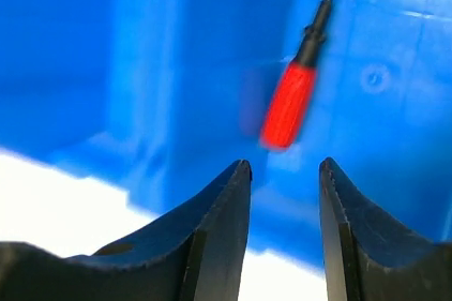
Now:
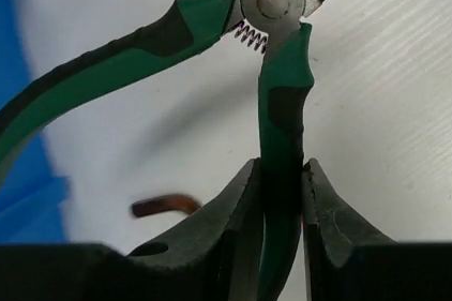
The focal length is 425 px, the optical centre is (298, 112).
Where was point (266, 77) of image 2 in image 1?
moved
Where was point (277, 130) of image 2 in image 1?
moved
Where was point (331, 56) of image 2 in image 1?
out of view
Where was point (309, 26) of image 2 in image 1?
moved
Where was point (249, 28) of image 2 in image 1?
moved
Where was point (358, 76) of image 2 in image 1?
out of view
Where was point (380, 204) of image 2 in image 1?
out of view
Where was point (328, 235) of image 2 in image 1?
on the gripper
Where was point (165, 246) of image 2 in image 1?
on the gripper
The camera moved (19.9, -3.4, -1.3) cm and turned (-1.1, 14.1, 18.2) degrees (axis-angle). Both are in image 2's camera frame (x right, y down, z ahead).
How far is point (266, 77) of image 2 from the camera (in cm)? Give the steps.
Match in image 1: it moved, so can't triangulate
Estimated depth ≈ 12.3 cm
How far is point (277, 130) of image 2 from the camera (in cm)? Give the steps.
Match in image 1: it moved, so can't triangulate
Estimated depth ≈ 12.7 cm
